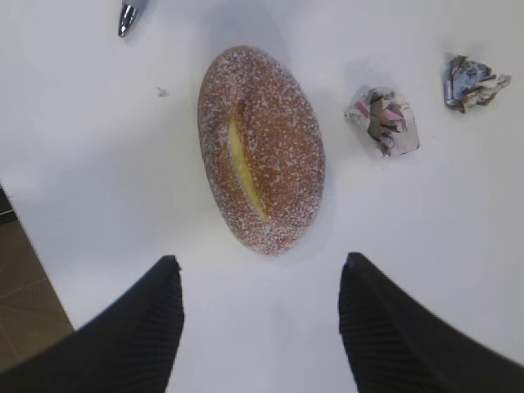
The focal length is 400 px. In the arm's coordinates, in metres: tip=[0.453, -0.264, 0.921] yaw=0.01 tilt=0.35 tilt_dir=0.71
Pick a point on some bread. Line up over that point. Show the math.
Bread: pixel (260, 142)
Where the gripper would land: (207, 194)
Error right in the picture ≈ 0.021 m
Error up in the picture ≈ 0.029 m
Picture right, in the arm's axes = (cos(yaw), sin(yaw)) = (cos(0.01), sin(0.01)) = (1.000, 0.010)
Picture up, in the arm's axes = (-sin(yaw), cos(yaw)) = (-0.010, 1.000)
Move = error right × picture right + error up × picture up = 0.021 × (1.000, 0.010) + 0.029 × (-0.010, 1.000) = (0.021, 0.029) m
Target = tip + move = (0.453, -0.264) + (0.021, 0.029) = (0.474, -0.235) m
Distance to move = √(0.021² + 0.029²) = 0.036 m
Already lined up (within 0.02 m)? 0.036 ≥ 0.02, so no
